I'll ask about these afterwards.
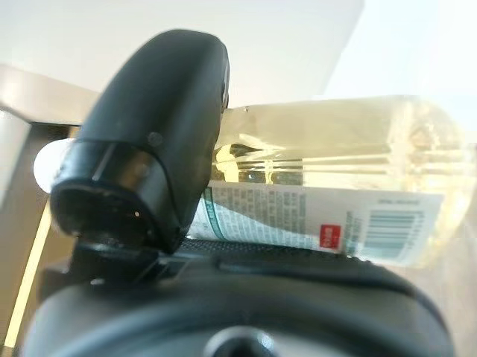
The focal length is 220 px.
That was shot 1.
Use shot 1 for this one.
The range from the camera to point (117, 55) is 0.381 meters.
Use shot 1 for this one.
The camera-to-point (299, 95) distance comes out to 0.414 meters.
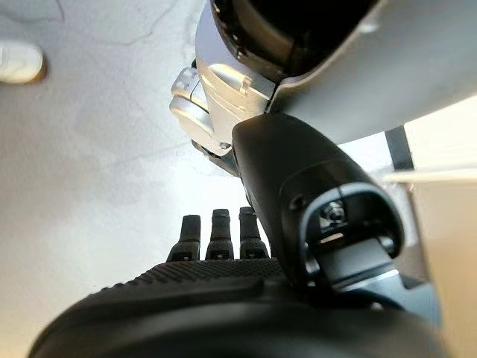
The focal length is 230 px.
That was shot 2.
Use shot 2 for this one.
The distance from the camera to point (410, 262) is 0.833 meters.
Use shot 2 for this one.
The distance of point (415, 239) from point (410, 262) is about 0.085 meters.
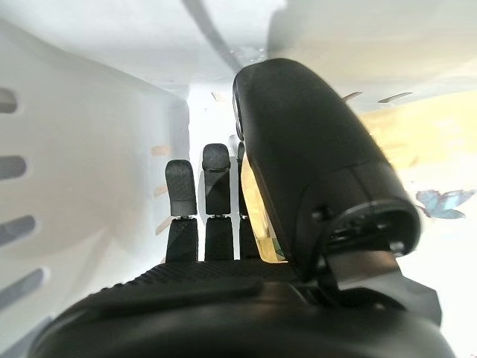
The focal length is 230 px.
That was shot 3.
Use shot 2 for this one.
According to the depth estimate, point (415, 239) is 0.830 meters from the camera.
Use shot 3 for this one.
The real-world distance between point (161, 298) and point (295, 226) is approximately 0.035 meters.
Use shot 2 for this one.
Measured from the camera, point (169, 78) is 0.657 meters away.
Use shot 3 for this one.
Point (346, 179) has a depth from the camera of 0.048 meters.
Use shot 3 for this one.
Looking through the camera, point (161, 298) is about 0.053 meters away.
